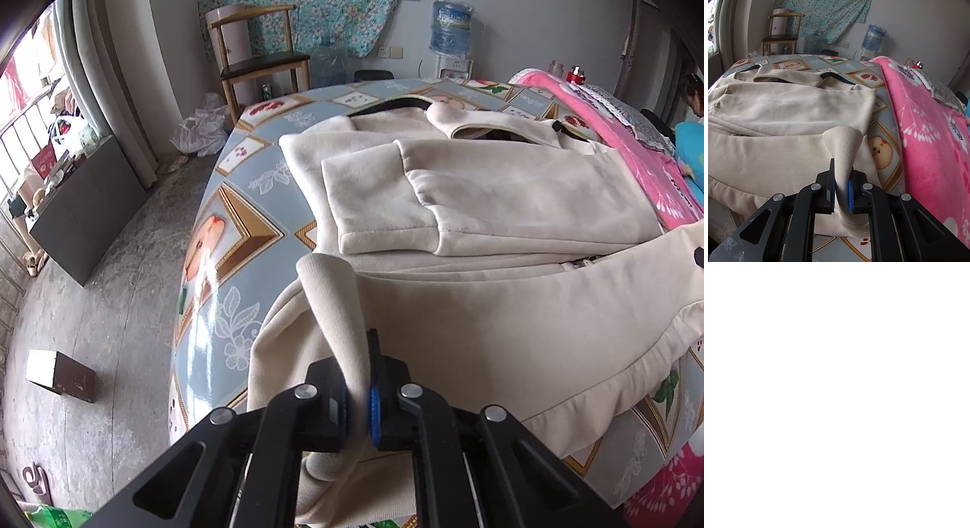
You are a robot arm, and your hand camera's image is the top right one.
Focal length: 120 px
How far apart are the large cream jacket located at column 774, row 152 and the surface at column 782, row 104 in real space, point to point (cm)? 11.1
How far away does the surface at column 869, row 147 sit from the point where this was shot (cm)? 20.6
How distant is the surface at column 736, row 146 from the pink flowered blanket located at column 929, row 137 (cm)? 42.1
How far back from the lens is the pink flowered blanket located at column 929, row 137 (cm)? 26.6
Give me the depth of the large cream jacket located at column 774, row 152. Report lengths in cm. 16.4
